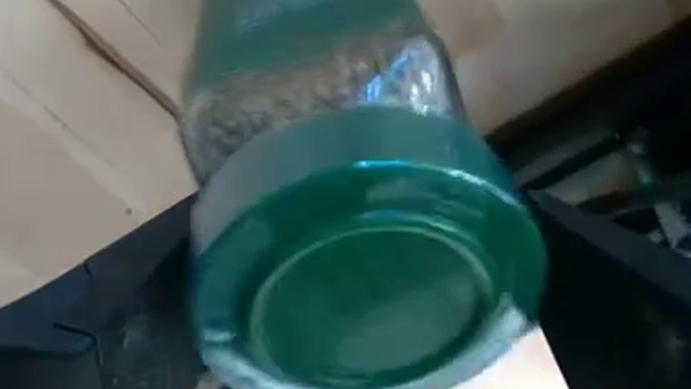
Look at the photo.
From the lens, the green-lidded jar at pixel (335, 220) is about 70 millimetres away.
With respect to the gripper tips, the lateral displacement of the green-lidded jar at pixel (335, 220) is 8 millimetres to the left.
